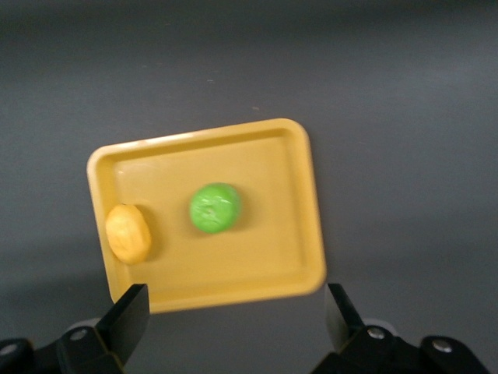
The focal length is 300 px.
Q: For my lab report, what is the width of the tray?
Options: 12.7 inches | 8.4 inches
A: 12.7 inches
